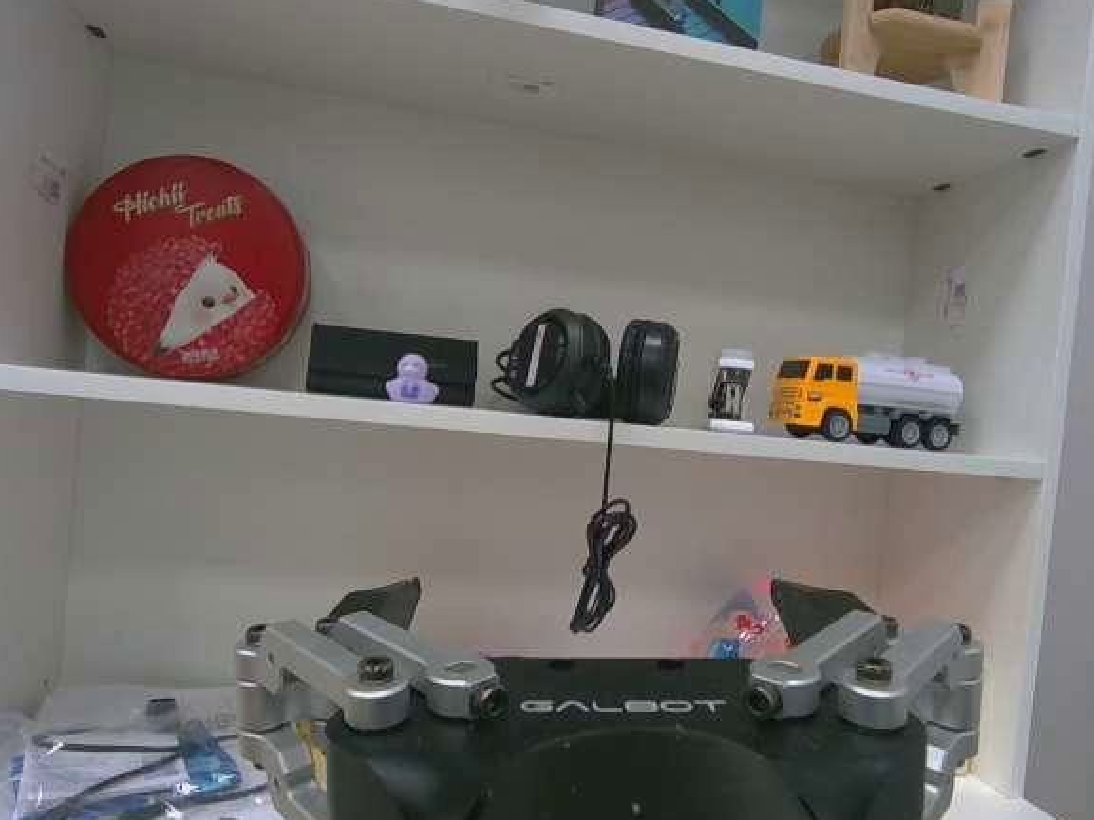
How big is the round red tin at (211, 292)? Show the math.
Real size ≈ 22.2 cm
Opposite edges: (102, 182), (272, 353)
Size in pixels = √((272 - 102)² + (353 - 182)²) = 241 px
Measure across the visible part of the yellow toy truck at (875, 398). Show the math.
Real size ≈ 20.8 cm
Opposite edges: (771, 389), (962, 407)
Size in pixels = √((962 - 771)² + (407 - 389)²) = 192 px
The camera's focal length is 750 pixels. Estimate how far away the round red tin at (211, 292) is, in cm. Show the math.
Depth = focal length · real size / size in pixels = 750 · 22.2 / 241 = 69.1 cm
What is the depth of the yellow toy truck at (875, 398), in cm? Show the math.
Depth = focal length · real size / size in pixels = 750 · 20.8 / 192 = 81.2 cm
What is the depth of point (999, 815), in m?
0.712
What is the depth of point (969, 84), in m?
0.786
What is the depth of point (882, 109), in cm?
70.7
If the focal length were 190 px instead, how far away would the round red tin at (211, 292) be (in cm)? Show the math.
Depth = focal length · real size / size in pixels = 190 · 22.2 / 241 = 17.5 cm
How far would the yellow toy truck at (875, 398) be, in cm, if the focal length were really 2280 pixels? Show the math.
Depth = focal length · real size / size in pixels = 2280 · 20.8 / 192 = 247.0 cm
